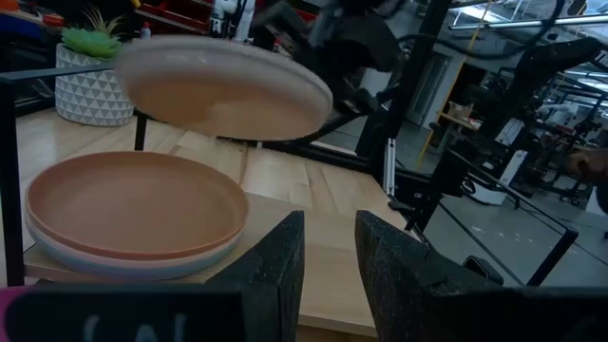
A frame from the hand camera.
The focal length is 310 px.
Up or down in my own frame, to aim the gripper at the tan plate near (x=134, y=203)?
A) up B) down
B

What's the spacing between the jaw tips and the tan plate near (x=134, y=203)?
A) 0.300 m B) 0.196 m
A

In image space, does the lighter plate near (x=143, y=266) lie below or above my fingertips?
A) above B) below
B

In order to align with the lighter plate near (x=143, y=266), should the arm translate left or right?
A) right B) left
B

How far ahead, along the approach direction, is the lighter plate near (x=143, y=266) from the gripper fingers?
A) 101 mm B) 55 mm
A

